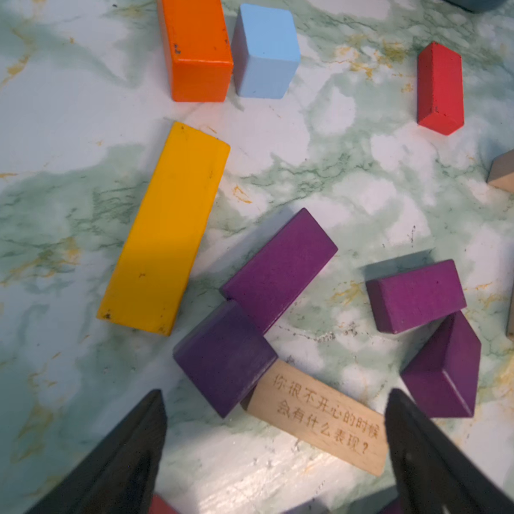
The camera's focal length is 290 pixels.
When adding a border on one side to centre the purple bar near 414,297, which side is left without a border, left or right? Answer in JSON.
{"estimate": "left"}
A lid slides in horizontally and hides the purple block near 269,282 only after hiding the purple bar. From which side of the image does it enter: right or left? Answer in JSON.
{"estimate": "right"}
